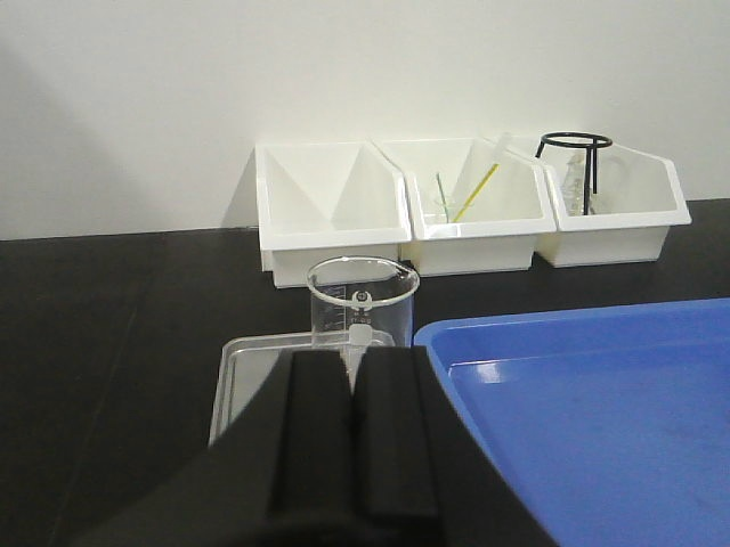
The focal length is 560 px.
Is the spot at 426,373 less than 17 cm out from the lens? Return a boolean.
True
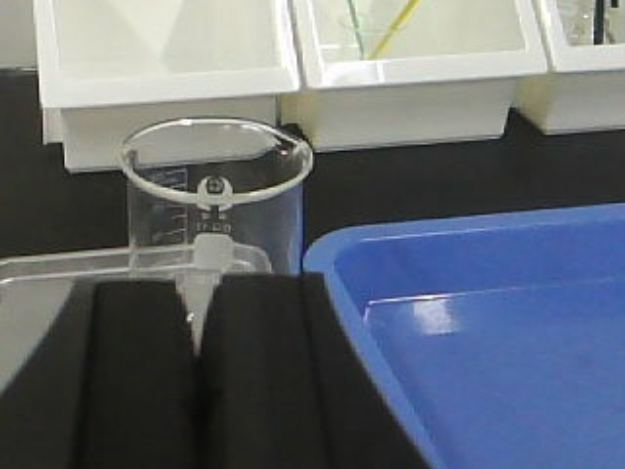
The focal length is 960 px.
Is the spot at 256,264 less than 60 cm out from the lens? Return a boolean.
True
